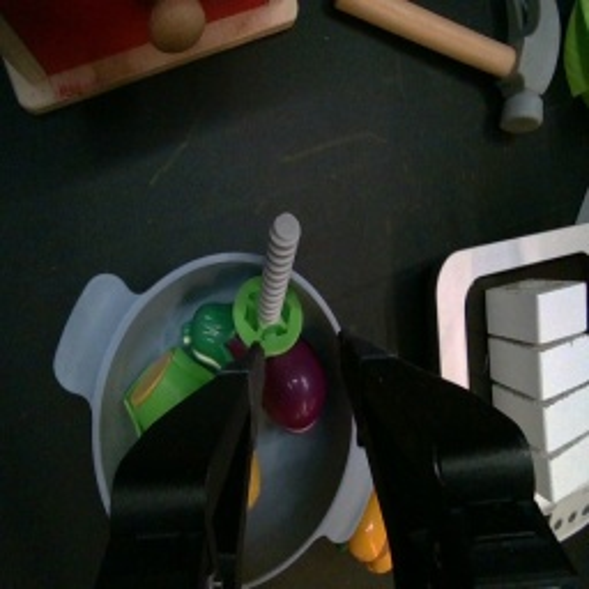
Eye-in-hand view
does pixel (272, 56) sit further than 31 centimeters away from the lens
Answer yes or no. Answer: no
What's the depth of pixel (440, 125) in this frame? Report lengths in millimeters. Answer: 247 millimeters
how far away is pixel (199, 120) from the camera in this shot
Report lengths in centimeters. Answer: 20.7 centimeters
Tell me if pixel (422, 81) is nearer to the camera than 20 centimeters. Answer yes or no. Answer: no
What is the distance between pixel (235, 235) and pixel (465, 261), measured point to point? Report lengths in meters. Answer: 0.147 meters
